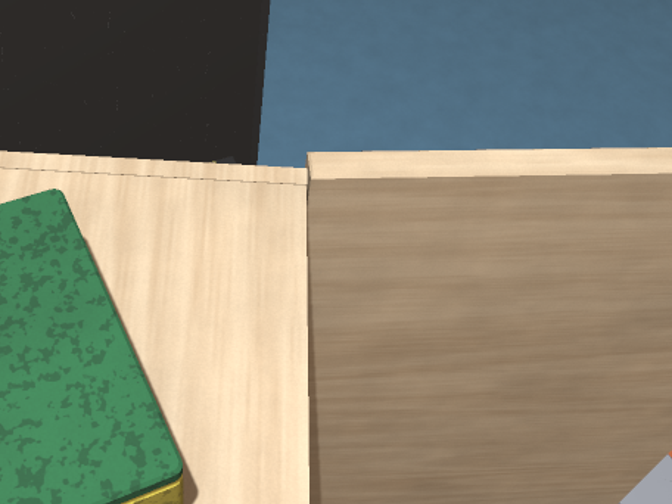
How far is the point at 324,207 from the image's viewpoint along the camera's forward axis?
0.365m

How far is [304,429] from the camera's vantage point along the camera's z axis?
28.6cm

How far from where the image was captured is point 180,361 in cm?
29.5

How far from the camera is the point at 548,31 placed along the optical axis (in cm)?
248.5

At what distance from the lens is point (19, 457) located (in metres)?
0.230

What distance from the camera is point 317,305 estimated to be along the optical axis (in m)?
0.423

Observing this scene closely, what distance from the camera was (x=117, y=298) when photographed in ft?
1.004

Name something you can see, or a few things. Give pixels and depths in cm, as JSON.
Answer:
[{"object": "sponge", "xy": [8, 398], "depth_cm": 24.0}]

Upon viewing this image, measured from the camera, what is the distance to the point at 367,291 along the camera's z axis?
41.8 cm
